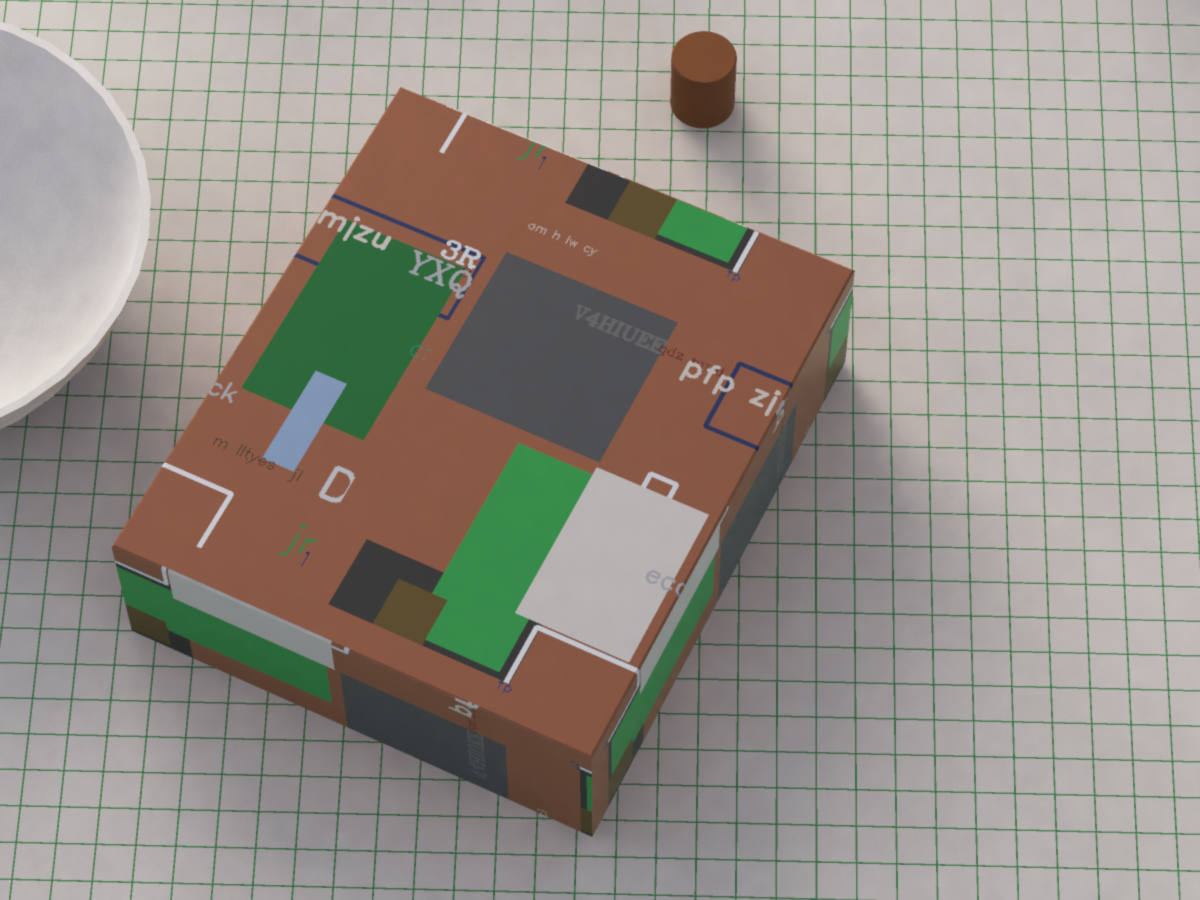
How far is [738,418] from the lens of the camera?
3.972 ft

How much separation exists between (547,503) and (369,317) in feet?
0.300

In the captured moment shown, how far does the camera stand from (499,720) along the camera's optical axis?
115.9cm

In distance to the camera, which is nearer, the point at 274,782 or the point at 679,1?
the point at 274,782

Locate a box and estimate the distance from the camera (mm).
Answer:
[488, 457], 1204 mm

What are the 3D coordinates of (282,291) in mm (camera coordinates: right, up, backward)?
(-105, 52, -1235)

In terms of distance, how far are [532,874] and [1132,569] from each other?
0.227 m

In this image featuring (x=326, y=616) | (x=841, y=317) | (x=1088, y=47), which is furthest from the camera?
(x=1088, y=47)

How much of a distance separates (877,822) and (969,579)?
0.310 ft

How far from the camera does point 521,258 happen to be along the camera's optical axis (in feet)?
4.072

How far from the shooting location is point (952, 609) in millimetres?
1243

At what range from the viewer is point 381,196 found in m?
1.254

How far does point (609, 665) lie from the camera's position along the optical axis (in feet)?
3.827

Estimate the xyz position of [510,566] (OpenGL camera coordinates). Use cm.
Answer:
(-2.8, -3.7, -118.4)

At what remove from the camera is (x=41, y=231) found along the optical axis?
1.308m

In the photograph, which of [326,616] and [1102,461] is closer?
[326,616]

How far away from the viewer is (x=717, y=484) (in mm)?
1198

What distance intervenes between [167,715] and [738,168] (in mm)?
287
